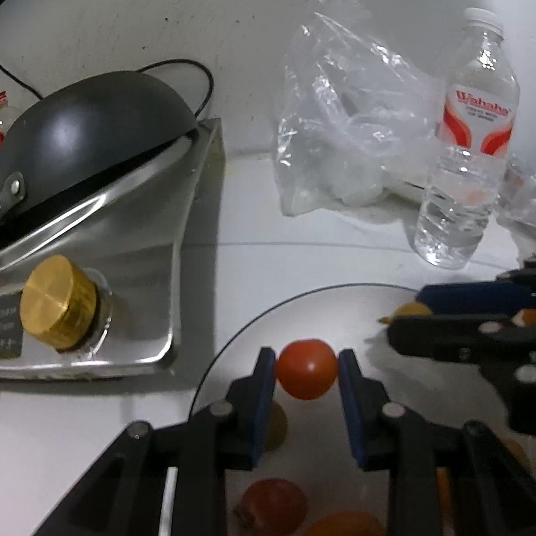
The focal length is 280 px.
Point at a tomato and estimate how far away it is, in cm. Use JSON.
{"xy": [307, 366], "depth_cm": 11.1}
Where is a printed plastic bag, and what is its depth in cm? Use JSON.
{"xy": [358, 112], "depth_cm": 19.9}
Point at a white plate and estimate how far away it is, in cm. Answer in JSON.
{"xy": [446, 393], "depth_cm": 13.9}
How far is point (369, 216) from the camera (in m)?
0.284
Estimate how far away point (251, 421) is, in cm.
7.4
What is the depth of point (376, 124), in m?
0.196
